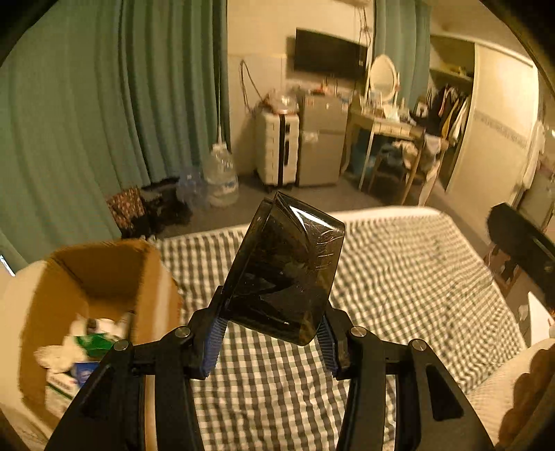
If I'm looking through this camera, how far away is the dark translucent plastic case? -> Roughly 9.4cm.
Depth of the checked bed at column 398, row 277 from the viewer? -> Somewhere near 38.1cm.
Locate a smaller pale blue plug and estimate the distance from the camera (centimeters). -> I can't spot any smaller pale blue plug.
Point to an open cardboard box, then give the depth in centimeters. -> column 104, row 277, 27.0cm
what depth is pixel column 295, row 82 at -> About 147.1cm from the camera.
